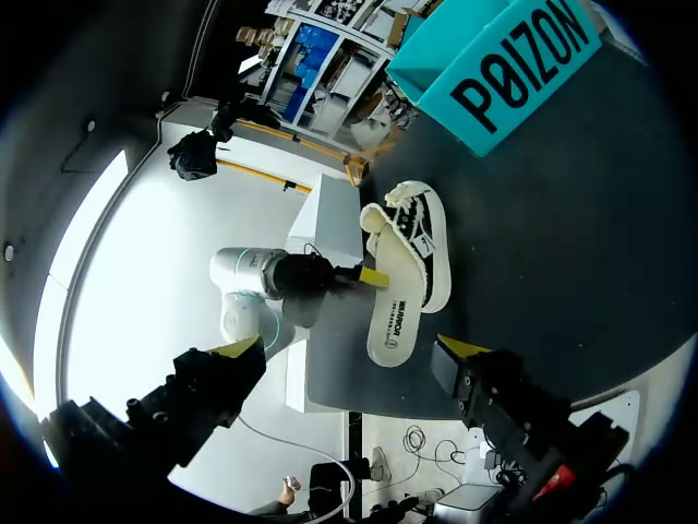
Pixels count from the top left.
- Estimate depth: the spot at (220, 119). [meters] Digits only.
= 1.53
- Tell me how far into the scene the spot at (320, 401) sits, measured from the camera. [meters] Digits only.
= 0.62
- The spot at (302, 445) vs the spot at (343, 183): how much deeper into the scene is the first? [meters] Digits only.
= 0.55
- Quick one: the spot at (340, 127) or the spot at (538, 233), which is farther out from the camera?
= spot at (340, 127)
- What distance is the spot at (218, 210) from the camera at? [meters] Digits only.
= 1.73
